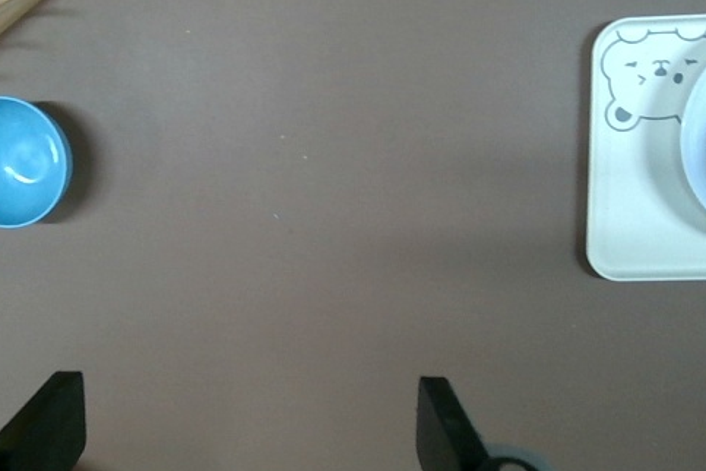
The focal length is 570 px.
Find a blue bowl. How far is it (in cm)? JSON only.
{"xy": [6, 151], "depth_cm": 61.0}
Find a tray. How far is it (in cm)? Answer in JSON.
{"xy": [649, 231], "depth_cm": 58.8}
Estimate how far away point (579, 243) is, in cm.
59.7
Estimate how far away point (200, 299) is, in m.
0.633
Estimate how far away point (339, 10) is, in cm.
58.6
